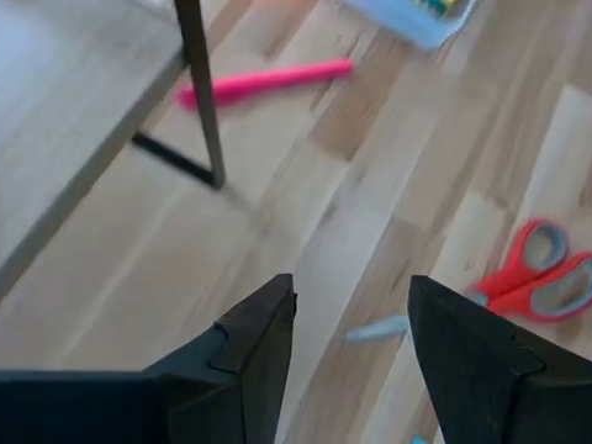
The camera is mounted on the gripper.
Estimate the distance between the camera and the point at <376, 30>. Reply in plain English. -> The distance from the camera to the point at <376, 30> is 13.3in.
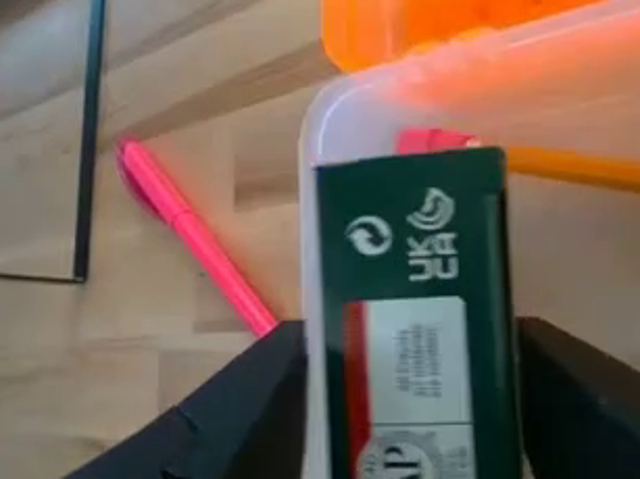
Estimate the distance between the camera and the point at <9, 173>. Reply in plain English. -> The distance from the camera to the point at <9, 173> is 16.0in.
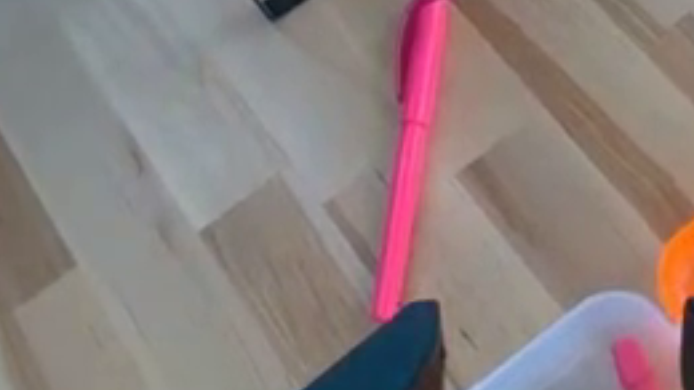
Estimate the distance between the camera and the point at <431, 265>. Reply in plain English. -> The distance from the camera to the point at <431, 265> is 12.6in.
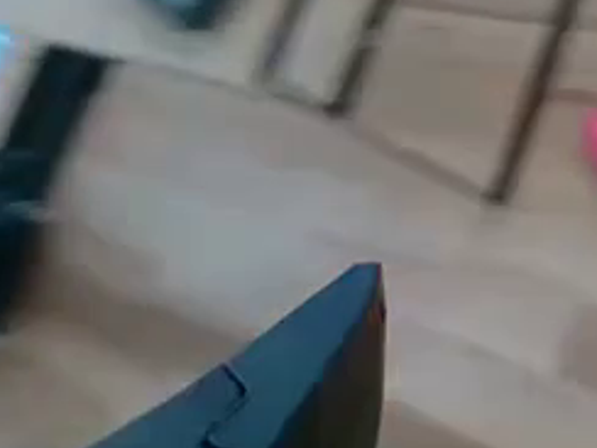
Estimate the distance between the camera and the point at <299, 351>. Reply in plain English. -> The distance from the camera to the point at <299, 351> is 3.1in.
